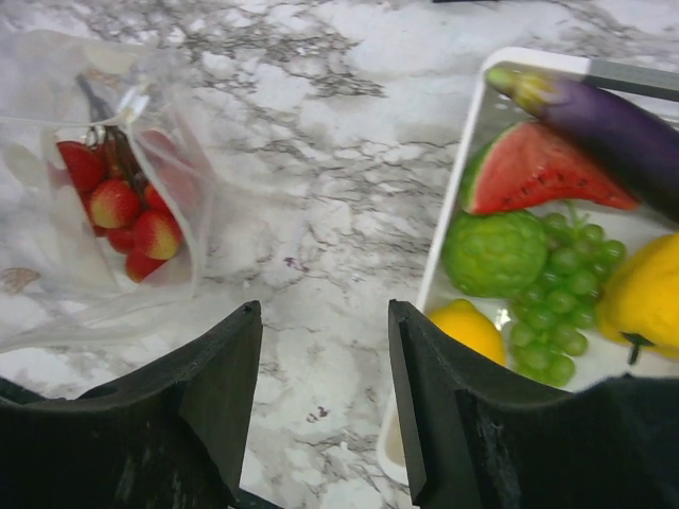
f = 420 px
In terms of distance to the camera, between the spot at (368, 469) and the spot at (640, 265) the larger belongs to the spot at (368, 469).
Measured point to point, the spot at (487, 155) and the spot at (191, 331) are 30 centimeters apart.
Of the spot at (440, 428) and the spot at (191, 331), the more remote from the camera is the spot at (191, 331).
From where the picture was taken, the spot at (617, 91) is about 27 centimeters away.
Measured in 3D, the distance from the spot at (342, 209) to the spot at (368, 469) is 23 centimeters.
Checking the spot at (342, 209) against the spot at (487, 155), the one with less depth is the spot at (487, 155).
Going straight from the spot at (617, 91) to the spot at (640, 265) covers 12 centimeters.
